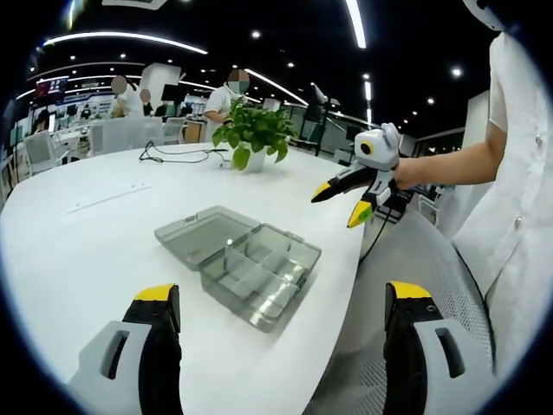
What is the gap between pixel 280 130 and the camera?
2.196 ft

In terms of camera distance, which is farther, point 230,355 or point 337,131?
point 337,131

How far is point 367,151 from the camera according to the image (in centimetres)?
27.9

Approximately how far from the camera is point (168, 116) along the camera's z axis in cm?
286.5

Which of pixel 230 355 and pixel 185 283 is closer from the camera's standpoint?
pixel 230 355

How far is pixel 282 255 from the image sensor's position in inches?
12.69

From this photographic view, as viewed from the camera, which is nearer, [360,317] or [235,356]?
[235,356]

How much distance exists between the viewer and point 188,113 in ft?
14.266

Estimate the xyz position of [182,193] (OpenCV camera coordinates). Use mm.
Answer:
(-259, -38, 455)

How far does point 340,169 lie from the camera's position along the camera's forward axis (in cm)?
142.7

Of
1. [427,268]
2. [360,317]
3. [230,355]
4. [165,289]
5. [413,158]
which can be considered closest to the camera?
[165,289]

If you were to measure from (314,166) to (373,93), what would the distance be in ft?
14.047

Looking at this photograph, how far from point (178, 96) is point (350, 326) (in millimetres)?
4218

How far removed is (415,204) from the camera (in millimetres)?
2032

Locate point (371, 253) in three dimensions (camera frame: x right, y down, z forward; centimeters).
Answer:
(20.3, 9.9, 34.6)

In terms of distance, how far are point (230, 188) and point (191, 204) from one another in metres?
0.163

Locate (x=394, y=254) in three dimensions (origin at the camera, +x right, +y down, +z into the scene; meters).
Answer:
(0.214, 0.086, 0.273)

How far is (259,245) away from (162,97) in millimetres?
3877

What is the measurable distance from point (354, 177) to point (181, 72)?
246.56 inches

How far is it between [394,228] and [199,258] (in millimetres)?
368

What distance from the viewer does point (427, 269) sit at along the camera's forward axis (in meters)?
0.185

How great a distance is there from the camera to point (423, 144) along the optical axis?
3.920m

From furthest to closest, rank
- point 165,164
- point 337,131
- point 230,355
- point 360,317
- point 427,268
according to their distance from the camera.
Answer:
point 337,131 → point 165,164 → point 360,317 → point 427,268 → point 230,355
